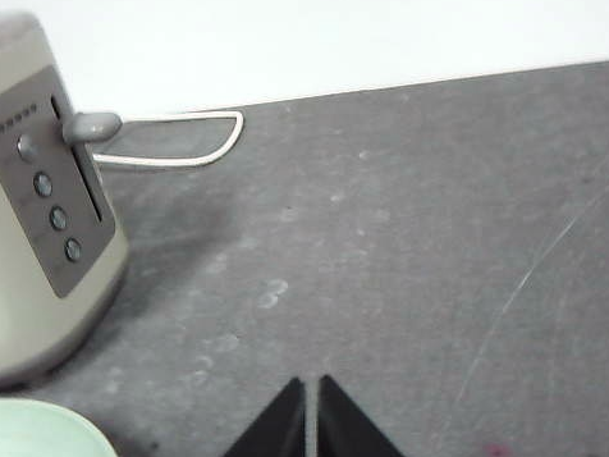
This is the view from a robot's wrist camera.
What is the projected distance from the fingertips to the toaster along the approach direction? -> Approximately 173 millimetres
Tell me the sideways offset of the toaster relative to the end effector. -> Left by 153 millimetres
